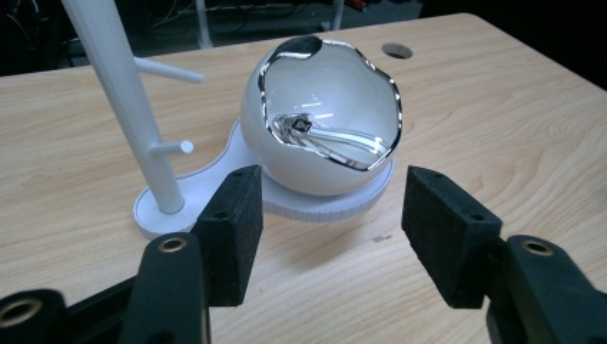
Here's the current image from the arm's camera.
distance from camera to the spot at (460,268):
73 mm
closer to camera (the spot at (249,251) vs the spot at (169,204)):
The spot at (249,251)
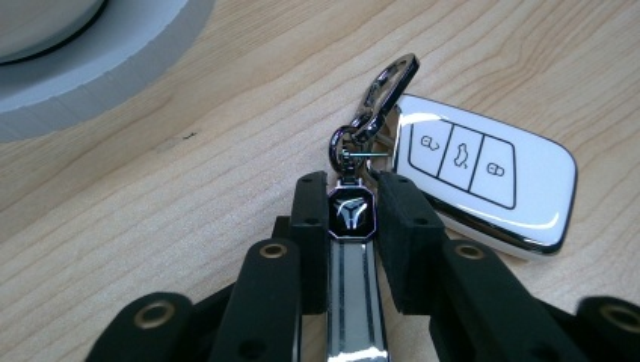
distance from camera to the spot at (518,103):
132 mm
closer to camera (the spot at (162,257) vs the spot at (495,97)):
The spot at (162,257)
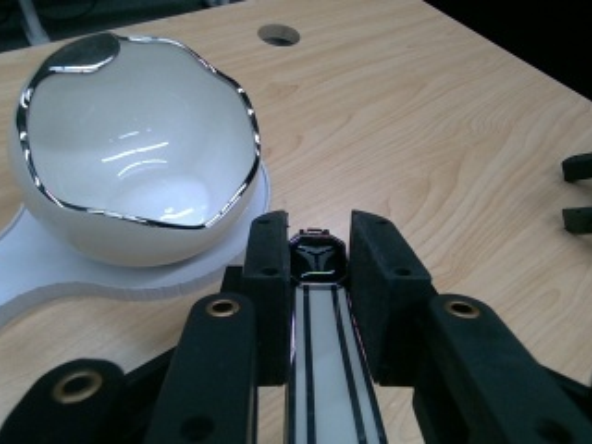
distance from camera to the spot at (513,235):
329 mm
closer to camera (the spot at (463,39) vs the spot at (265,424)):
The spot at (265,424)
